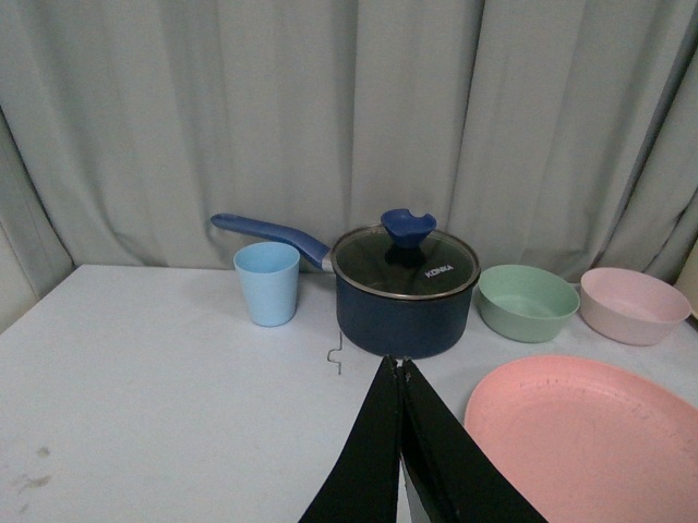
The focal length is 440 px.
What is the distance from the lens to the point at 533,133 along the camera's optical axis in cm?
49.0

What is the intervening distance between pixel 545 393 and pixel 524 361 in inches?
1.50

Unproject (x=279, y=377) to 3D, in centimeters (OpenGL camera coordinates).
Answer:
(-7.3, -11.6, -46.1)

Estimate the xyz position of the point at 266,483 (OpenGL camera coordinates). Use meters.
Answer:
(-0.068, -0.177, -0.356)

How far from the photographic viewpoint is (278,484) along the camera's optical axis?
1.166 feet

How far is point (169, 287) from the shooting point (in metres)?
0.60

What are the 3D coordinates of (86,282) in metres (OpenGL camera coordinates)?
(-0.366, -0.021, -0.603)

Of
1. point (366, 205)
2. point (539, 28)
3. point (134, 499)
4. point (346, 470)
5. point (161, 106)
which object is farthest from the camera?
point (366, 205)

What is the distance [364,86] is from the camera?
46.5 centimetres

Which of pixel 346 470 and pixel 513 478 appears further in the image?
pixel 513 478

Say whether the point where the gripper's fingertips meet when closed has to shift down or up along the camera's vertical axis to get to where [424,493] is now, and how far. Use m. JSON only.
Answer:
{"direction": "down", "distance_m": 0.017}

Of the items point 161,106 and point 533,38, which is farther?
point 161,106

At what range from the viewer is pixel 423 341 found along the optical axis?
1.549ft

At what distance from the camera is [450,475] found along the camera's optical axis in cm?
6.5

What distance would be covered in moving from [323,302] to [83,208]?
0.34m

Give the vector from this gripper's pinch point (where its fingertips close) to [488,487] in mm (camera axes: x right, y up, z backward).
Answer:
(11, -11, 38)

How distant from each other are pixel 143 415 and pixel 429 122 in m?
0.43

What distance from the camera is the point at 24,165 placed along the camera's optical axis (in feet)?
1.76

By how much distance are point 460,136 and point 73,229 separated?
0.53 meters

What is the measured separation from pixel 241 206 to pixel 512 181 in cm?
33.8

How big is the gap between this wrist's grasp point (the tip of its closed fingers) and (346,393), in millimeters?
357

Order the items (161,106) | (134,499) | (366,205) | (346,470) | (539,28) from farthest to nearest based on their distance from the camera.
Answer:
(366,205) → (161,106) → (539,28) → (134,499) → (346,470)

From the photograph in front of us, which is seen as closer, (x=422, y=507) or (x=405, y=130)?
(x=422, y=507)

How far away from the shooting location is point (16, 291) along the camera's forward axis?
1.766 feet

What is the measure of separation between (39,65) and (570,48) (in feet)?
1.83

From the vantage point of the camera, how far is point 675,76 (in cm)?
47.0

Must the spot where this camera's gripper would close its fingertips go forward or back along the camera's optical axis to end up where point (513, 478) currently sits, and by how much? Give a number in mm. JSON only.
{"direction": "forward", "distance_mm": 253}
